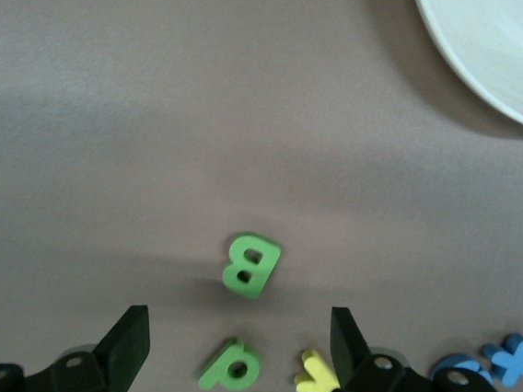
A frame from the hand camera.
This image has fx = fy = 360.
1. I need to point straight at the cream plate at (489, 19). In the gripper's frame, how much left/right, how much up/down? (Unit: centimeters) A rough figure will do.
It's 12 centimeters to the right and 15 centimeters up in the gripper's frame.
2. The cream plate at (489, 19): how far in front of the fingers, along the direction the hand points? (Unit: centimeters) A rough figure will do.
That'd be 2 centimeters.
